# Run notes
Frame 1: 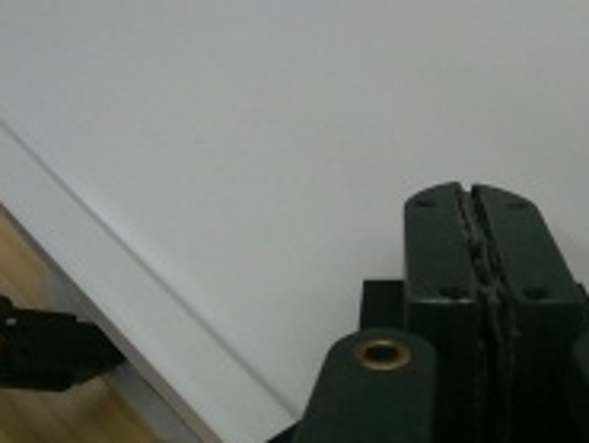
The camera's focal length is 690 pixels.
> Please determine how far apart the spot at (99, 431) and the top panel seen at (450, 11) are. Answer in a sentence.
The 3D distance between the spot at (99, 431) and the top panel seen at (450, 11) comes to 213 millimeters.
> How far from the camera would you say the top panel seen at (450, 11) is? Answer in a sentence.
The camera is separated from the top panel seen at (450, 11) by 152 millimeters.
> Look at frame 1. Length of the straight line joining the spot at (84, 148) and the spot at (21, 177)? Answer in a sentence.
Measured in 3D, the distance from the spot at (84, 148) to the spot at (21, 177) is 12 millimeters.
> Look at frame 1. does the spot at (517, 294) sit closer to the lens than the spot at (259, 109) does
yes
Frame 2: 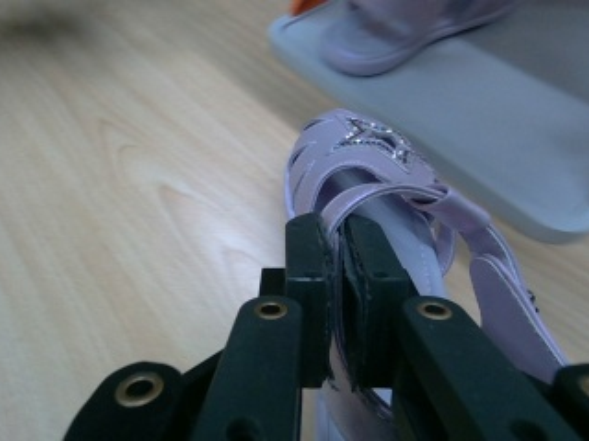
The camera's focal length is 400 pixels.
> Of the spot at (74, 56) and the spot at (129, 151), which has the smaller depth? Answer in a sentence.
Of the two, the spot at (74, 56) and the spot at (129, 151), the one nearest the camera is the spot at (129, 151).
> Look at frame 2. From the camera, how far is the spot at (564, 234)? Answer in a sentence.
The depth of the spot at (564, 234) is 191 millimeters.
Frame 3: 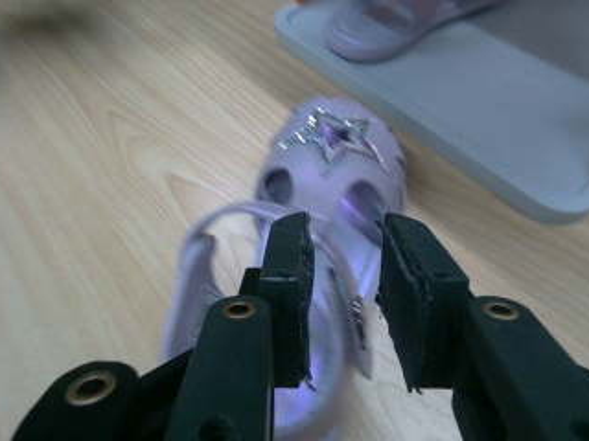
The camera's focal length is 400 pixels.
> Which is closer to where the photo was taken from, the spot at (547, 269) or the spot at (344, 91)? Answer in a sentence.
Out of the spot at (547, 269) and the spot at (344, 91), closest to the camera is the spot at (547, 269).
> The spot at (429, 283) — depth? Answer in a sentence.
The spot at (429, 283) lies at roughly 72 millimeters from the camera.
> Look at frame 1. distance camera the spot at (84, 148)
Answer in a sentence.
The distance from the camera to the spot at (84, 148) is 137 millimeters.
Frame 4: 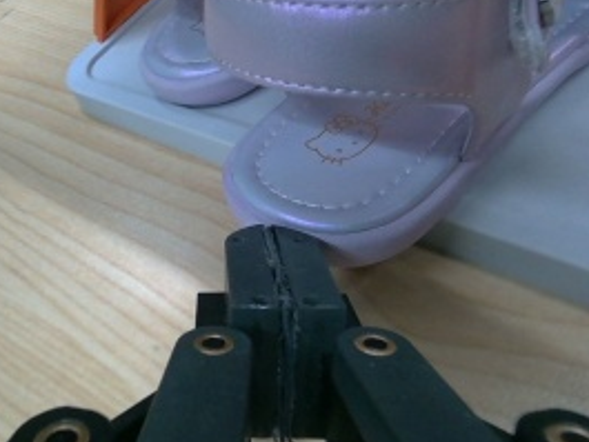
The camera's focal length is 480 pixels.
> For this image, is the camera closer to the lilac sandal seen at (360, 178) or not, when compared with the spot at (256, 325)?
no
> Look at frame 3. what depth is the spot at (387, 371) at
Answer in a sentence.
Along the camera's viewing axis, the spot at (387, 371) is 164 millimeters out.
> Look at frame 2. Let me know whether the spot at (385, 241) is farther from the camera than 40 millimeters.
yes
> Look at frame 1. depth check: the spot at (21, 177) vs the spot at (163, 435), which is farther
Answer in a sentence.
Given the spot at (21, 177) and the spot at (163, 435), the farther one from the lens is the spot at (163, 435).
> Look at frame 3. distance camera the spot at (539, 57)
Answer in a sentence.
The range from the camera to the spot at (539, 57) is 252 millimeters.
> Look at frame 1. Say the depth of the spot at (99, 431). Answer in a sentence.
The camera depth at the spot at (99, 431) is 283 millimeters.
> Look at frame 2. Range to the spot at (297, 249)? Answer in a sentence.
The camera is separated from the spot at (297, 249) by 88 millimeters.
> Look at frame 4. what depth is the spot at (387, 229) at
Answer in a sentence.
Along the camera's viewing axis, the spot at (387, 229) is 114 millimeters out.
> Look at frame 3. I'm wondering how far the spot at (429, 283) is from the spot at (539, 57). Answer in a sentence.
Going straight from the spot at (539, 57) to the spot at (429, 283) covers 253 millimeters.
